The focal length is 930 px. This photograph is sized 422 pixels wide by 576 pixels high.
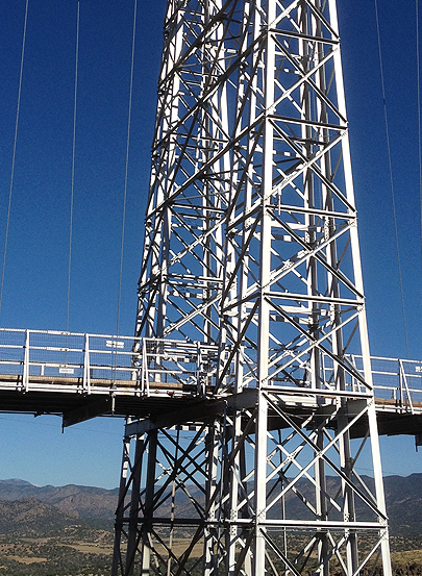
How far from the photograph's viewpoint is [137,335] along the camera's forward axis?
936 inches

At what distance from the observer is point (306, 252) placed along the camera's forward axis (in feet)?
58.5

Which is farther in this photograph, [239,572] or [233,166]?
[233,166]

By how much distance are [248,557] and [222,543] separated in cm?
369

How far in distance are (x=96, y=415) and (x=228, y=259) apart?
436cm

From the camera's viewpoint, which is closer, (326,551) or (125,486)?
(326,551)

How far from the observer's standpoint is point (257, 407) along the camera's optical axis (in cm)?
1655

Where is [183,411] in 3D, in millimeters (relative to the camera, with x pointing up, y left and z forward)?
(-2631, 577, 20287)

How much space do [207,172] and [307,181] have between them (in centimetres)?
430

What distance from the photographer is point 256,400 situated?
16.8 m

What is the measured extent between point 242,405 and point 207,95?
8006 millimetres

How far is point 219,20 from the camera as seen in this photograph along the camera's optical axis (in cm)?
2165

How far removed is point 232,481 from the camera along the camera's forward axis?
684 inches

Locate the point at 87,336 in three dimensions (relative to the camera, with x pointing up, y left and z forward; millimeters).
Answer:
(-980, 2513, 19109)

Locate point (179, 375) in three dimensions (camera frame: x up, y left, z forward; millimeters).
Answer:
(-1897, 682, 20673)

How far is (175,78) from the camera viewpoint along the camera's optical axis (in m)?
24.6

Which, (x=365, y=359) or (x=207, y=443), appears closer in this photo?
(x=365, y=359)

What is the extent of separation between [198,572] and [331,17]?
26.0 metres

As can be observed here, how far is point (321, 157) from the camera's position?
61.0 feet

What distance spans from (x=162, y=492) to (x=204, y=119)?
30.6 feet

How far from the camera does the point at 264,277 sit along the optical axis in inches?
660
